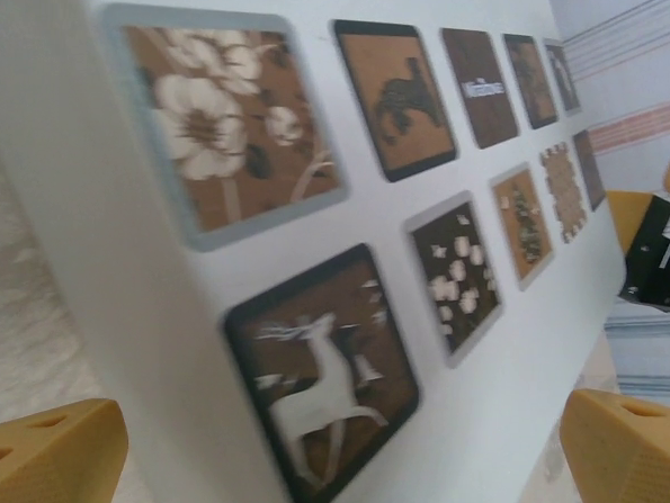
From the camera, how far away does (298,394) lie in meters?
0.075

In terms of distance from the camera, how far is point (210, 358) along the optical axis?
71 mm

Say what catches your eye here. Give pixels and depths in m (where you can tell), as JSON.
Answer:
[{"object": "white deer", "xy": [322, 379], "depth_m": 0.079}, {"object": "box", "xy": [148, 323]}]

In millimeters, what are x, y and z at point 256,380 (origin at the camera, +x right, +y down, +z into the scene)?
(-13, 21, 70)

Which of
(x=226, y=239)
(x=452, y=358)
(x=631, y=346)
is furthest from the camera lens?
(x=631, y=346)

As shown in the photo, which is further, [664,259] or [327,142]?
[664,259]

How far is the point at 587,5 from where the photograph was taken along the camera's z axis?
481 mm

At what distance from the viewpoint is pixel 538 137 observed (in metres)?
0.177

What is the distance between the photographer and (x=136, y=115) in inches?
2.54

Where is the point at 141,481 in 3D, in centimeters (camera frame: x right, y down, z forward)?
(-5.9, 7.0, 13.2)

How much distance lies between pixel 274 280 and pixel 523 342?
0.096 metres

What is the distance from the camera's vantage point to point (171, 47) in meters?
0.069

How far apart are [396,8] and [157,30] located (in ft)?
0.243

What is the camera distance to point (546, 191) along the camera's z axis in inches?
6.83

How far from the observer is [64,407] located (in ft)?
0.281

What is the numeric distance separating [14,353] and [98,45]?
0.307 ft

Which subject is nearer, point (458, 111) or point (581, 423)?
point (581, 423)

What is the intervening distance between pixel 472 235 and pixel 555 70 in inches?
5.25
